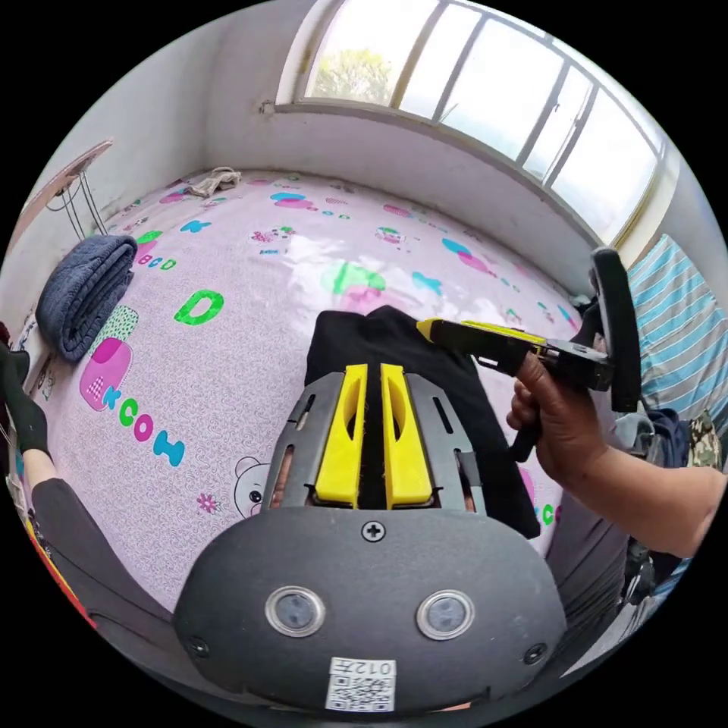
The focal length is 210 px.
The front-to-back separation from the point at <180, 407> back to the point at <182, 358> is 3.4cm.
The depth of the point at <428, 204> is 97.6cm.
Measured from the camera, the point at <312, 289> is 38.5cm away.
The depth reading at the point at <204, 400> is 23.1cm.
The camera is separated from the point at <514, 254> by 101.3cm.
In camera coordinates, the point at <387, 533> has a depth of 4.3cm.
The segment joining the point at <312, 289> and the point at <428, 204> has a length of 108.7cm.
